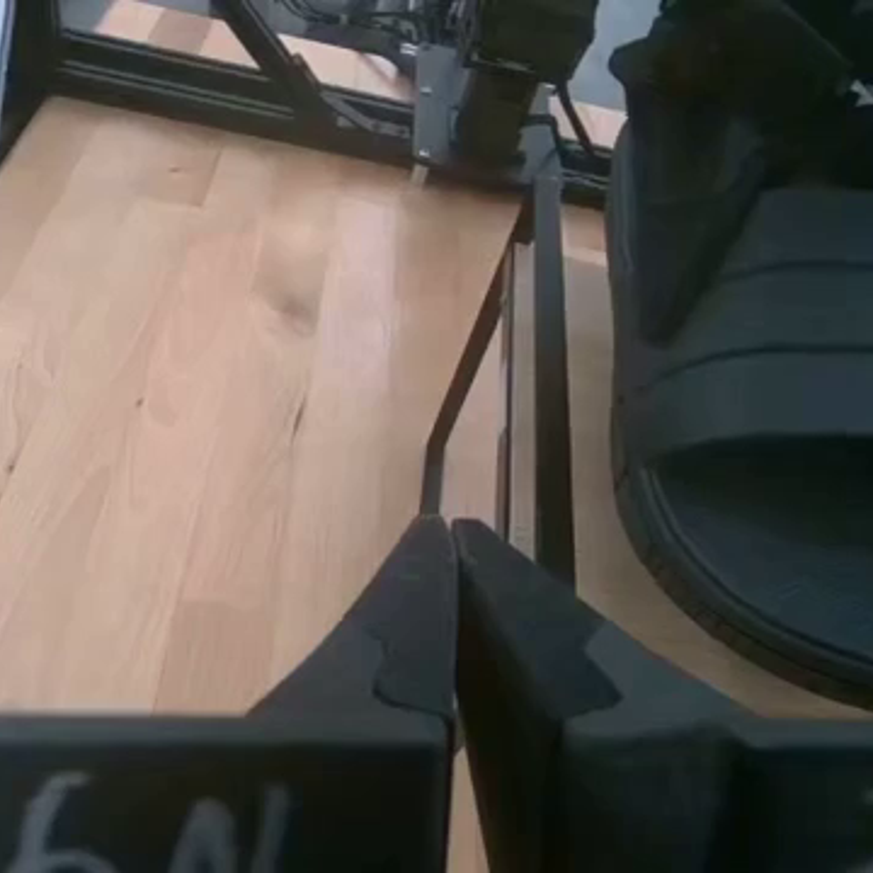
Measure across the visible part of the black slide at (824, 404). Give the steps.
Real size ≈ 12.9 cm
Endpoints: (801, 186), (856, 702)
Size in the image = √((856 - 801)² + (702 - 186)²) = 519 px
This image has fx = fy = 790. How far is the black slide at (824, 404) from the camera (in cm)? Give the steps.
Depth = focal length × real size / size in the image = 790 × 12.9 / 519 = 19.6 cm
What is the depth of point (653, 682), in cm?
6.3
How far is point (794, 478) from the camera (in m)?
0.200
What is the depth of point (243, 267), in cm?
51.9
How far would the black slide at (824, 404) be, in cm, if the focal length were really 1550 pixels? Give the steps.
Depth = focal length × real size / size in the image = 1550 × 12.9 / 519 = 38.5 cm
